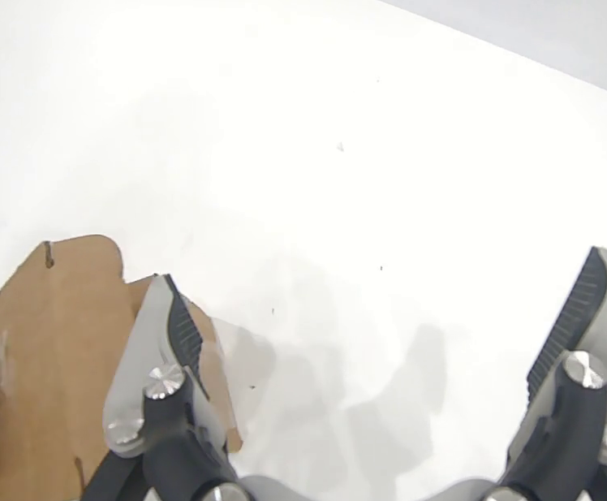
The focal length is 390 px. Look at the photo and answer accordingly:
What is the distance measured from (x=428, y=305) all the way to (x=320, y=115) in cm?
18.0

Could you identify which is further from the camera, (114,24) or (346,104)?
(114,24)

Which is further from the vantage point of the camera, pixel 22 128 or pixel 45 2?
pixel 45 2

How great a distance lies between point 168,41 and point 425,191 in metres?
0.272

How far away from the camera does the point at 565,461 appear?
60 mm

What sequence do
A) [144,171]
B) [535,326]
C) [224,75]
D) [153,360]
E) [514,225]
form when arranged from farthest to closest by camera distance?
[224,75], [144,171], [514,225], [535,326], [153,360]

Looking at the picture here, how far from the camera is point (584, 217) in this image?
0.914ft

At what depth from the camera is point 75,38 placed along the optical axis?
37.4 cm

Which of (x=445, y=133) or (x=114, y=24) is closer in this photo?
(x=445, y=133)

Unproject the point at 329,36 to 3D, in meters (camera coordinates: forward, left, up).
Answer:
(0.368, -0.027, 0.202)

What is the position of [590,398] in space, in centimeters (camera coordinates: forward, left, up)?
(6.5, -5.4, -2.8)

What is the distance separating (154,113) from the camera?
33.4 centimetres

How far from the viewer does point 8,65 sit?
1.191 feet

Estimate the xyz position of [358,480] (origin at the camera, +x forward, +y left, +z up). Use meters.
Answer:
(0.216, -0.033, -0.131)

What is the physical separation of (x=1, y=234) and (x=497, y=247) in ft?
1.166

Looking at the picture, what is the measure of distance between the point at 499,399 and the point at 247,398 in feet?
0.512

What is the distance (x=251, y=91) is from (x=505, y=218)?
0.772ft

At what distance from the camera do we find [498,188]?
29.2 centimetres

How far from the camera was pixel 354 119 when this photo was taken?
0.325 m

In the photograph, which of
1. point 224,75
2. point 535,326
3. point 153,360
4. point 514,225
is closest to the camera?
point 153,360

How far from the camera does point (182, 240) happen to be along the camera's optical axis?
284 mm

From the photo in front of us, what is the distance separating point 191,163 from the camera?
311 millimetres

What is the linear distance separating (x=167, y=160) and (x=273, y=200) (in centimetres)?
9.0
